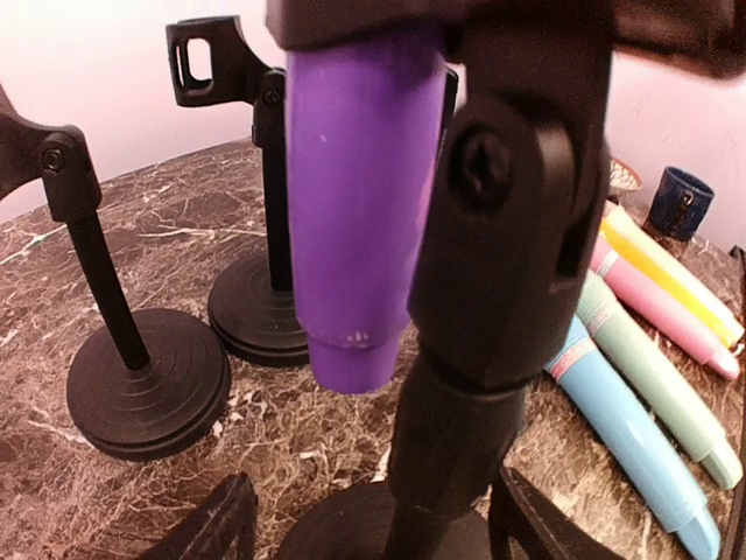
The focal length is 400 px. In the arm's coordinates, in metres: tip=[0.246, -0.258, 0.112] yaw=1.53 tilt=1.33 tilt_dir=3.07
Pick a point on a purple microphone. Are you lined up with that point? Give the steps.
Purple microphone: pixel (364, 98)
Spot straight below the gripper: (372, 493)
Offset right in the image ≈ -0.010 m
Offset up in the image ≈ 0.025 m
Image right, in the arm's axes = (cos(yaw), sin(yaw)) = (cos(1.53), sin(1.53)) = (0.041, 0.999)
Image up, in the arm's axes = (-sin(yaw), cos(yaw)) = (-0.999, 0.041)
Move = offset right * image right + offset up * image up = -0.010 * (0.041, 0.999) + 0.025 * (-0.999, 0.041) = (-0.025, -0.009) m
Target = tip + move = (0.246, -0.258) + (-0.025, -0.009) = (0.221, -0.267) m
Length of the move = sqrt((-0.025)^2 + (-0.009)^2) = 0.027 m
Lined up (within 0.02 m)? 0.027 >= 0.02, so no
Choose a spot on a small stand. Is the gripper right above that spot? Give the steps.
Small stand: pixel (148, 379)
Spot straight below the gripper: (372, 493)
Offset right in the image ≈ -0.120 m
Offset up in the image ≈ 0.088 m
Image right, in the arm's axes = (cos(yaw), sin(yaw)) = (cos(1.53), sin(1.53)) = (0.041, 0.999)
Image up, in the arm's axes = (-sin(yaw), cos(yaw)) = (-0.999, 0.041)
Move = offset right * image right + offset up * image up = -0.120 * (0.041, 0.999) + 0.088 * (-0.999, 0.041) = (-0.093, -0.116) m
Target = tip + move = (0.246, -0.258) + (-0.093, -0.116) = (0.153, -0.374) m
Length of the move = sqrt((-0.093)^2 + (-0.116)^2) = 0.149 m
Lined up (within 0.02 m)? 0.149 >= 0.02, so no
